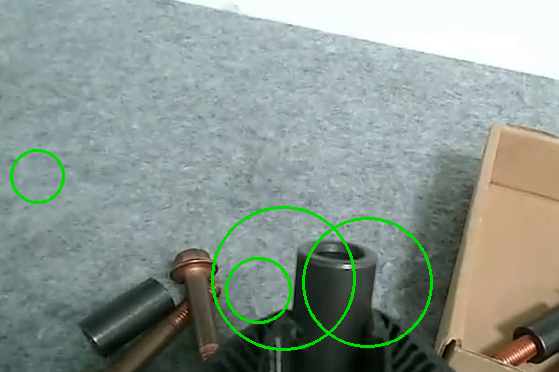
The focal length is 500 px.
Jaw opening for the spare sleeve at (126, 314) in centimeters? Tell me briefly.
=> Just about 1.8 cm.
